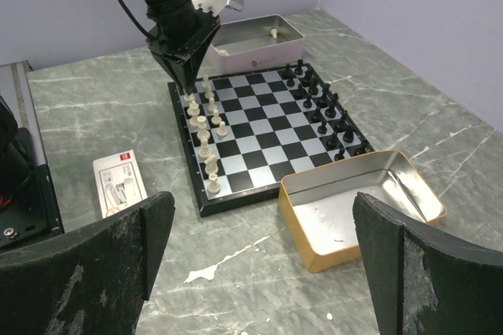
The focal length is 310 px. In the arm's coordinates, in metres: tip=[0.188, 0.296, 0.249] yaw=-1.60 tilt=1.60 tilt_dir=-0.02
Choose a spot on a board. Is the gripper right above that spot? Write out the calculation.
Board: at (274, 146)
Going straight down, the gripper lands at: (247, 329)
Error right in the image: about 0.025 m
Error up in the image: about 0.252 m
Image right, in the arm's axes = (cos(yaw), sin(yaw)) = (cos(-1.60), sin(-1.60)) = (-0.029, -1.000)
Image up, in the arm's axes = (-sin(yaw), cos(yaw)) = (1.000, -0.029)
Move = error right * image right + error up * image up = 0.025 * (-0.029, -1.000) + 0.252 * (1.000, -0.029) = (0.251, -0.032) m
Goal = tip + move = (0.188, 0.296) + (0.251, -0.032) = (0.439, 0.264) m
Length of the move = sqrt(0.251^2 + (-0.032)^2) = 0.253 m
Lined up (within 0.02 m)? 0.253 >= 0.02, so no
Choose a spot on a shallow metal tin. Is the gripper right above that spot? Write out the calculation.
Shallow metal tin: at (319, 190)
Going straight down, the gripper lands at: (247, 329)
Error right in the image: about 0.089 m
Error up in the image: about 0.178 m
Image right, in the arm's axes = (cos(yaw), sin(yaw)) = (cos(-1.60), sin(-1.60)) = (-0.029, -1.000)
Image up, in the arm's axes = (-sin(yaw), cos(yaw)) = (1.000, -0.029)
Move = error right * image right + error up * image up = 0.089 * (-0.029, -1.000) + 0.178 * (1.000, -0.029) = (0.175, -0.094) m
Goal = tip + move = (0.188, 0.296) + (0.175, -0.094) = (0.363, 0.202) m
Length of the move = sqrt(0.175^2 + (-0.094)^2) = 0.199 m
Lined up (within 0.02 m)? 0.199 >= 0.02, so no
